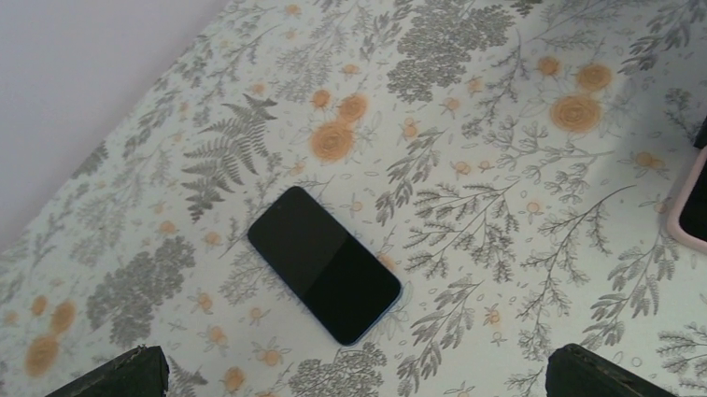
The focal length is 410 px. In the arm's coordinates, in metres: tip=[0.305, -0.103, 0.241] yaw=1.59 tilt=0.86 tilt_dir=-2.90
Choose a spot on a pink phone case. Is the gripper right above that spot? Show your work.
Pink phone case: pixel (687, 240)
Spot straight below the gripper: (435, 384)
Error right in the picture ≈ 0.189 m
Error up in the picture ≈ 0.092 m
Picture right, in the arm's axes = (cos(yaw), sin(yaw)) = (cos(1.59), sin(1.59)) = (-0.019, 1.000)
Picture up, in the arm's axes = (-sin(yaw), cos(yaw)) = (-1.000, -0.019)
Move = error right × picture right + error up × picture up = 0.189 × (-0.019, 1.000) + 0.092 × (-1.000, -0.019) = (-0.096, 0.187) m
Target = tip + move = (0.305, -0.103) + (-0.096, 0.187) = (0.209, 0.084) m
Distance to move = √((-0.096)² + 0.187²) = 0.210 m
Lined up (within 0.02 m)? 0.210 ≥ 0.02, so no
